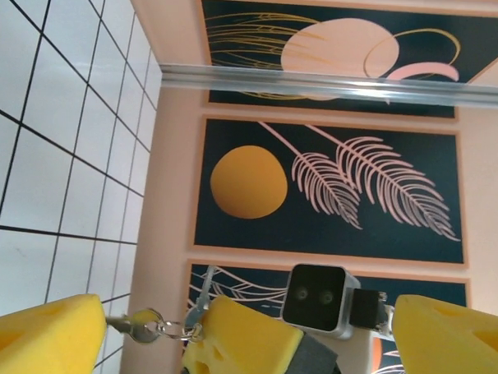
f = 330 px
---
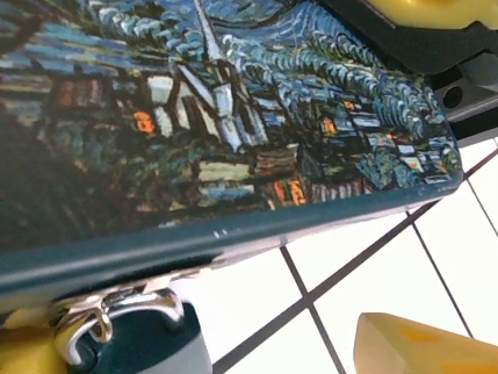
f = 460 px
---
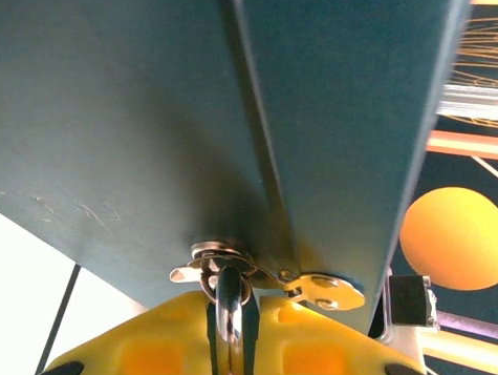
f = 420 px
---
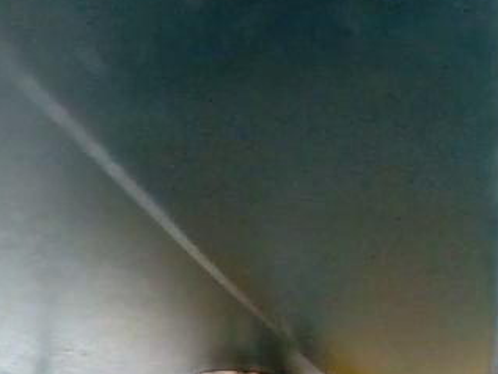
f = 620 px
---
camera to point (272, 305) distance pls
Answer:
6.5 centimetres.
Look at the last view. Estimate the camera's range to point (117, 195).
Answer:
5.3 centimetres.
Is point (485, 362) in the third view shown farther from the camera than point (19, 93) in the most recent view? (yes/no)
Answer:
Yes.
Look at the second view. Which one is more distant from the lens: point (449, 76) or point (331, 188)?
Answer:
Point (449, 76).
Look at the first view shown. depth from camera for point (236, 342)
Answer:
12.3 centimetres.
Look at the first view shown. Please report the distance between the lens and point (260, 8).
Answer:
59.6 centimetres.
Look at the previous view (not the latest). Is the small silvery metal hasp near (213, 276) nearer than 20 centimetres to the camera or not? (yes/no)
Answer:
Yes.
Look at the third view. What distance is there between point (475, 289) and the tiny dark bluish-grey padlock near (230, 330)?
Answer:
73.9 centimetres.
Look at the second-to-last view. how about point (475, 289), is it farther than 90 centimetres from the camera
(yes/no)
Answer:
No.
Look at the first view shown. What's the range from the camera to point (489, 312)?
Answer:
71.2 centimetres.
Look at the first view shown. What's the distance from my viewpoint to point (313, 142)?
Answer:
78.8 centimetres.
